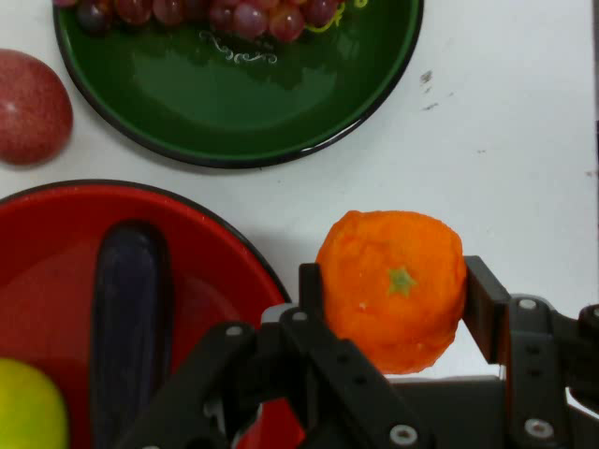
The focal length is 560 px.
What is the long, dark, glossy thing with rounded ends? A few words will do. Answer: A toy eggplant
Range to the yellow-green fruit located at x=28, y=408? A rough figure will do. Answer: The depth is 267 mm.
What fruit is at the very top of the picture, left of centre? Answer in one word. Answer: Grapes
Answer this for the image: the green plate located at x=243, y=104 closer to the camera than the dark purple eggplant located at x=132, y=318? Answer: No
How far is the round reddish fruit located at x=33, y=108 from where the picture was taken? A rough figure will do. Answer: It's about 308 mm away.
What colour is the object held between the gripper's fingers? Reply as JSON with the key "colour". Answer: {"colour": "orange"}
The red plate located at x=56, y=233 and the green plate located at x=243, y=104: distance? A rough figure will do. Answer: About 135 mm apart.
